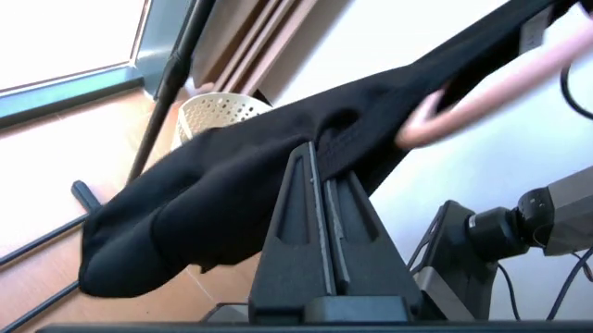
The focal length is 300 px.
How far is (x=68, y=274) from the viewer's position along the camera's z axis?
2.803 ft

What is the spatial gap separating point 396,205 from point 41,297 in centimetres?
133.8

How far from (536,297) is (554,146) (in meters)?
0.579

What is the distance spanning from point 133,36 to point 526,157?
1532 mm

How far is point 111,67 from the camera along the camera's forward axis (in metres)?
1.201

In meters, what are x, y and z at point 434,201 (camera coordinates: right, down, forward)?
(0.618, 0.157, 1.308)

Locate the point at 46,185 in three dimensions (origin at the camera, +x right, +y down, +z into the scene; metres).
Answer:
(-0.772, 0.063, 0.927)

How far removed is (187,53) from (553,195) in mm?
571

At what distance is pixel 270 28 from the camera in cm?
112.5

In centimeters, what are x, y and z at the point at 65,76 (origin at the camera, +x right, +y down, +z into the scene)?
(-83.1, -32.6, 108.0)

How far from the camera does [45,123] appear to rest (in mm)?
1012

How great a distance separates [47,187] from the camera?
927 millimetres

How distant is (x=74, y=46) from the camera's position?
1.044 meters

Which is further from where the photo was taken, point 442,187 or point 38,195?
point 442,187

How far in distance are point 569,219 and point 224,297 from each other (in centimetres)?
100.6

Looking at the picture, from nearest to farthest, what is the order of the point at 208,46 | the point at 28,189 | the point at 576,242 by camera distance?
the point at 576,242 < the point at 28,189 < the point at 208,46

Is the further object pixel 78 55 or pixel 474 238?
pixel 78 55

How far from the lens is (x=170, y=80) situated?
420 mm

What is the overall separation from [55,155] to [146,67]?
0.479 metres

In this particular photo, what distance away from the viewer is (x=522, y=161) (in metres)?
1.059

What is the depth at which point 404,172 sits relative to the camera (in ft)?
4.336

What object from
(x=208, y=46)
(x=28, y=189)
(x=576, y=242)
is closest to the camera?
(x=576, y=242)
